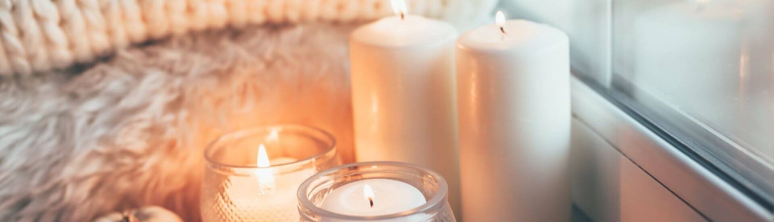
Input: Need the glass jar rim at (261, 129)'s length. Measure in millimeters. Just the number.
Output: 71
Input: I'd like the distance from the camera to the glass jar rim at (261, 129). Measure in millimeters. Just the number.
Output: 530
Input: Estimate the physical length of the tealight candle at (370, 199) from the picture. Measure in millimeters. Just the number.
Output: 46
